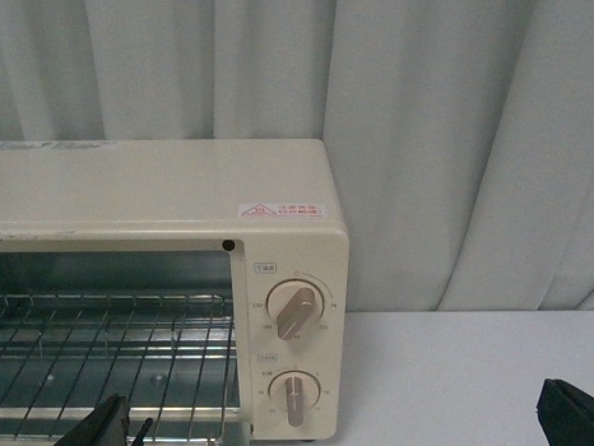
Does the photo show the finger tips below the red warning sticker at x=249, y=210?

yes

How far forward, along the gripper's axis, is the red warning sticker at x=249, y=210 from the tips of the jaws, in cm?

22.5

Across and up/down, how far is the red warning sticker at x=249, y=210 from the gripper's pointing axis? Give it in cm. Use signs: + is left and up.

[2.4, -5.1]

